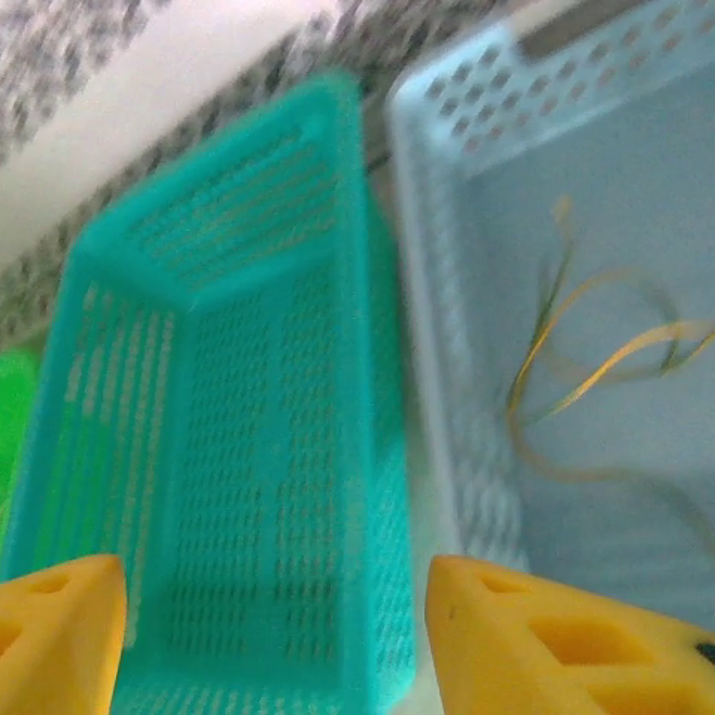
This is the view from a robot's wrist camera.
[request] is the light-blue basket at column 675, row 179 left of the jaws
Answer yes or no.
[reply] no
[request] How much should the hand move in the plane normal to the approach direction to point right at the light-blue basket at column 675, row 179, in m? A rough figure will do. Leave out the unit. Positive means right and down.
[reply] 0.20, -0.03
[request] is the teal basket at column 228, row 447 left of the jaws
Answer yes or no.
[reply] yes
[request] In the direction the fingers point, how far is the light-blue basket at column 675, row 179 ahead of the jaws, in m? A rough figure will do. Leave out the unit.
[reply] 0.23
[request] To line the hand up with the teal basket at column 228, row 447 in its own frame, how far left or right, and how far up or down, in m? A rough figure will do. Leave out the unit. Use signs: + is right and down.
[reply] -0.03, 0.16
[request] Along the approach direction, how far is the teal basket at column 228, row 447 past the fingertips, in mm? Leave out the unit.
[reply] 279
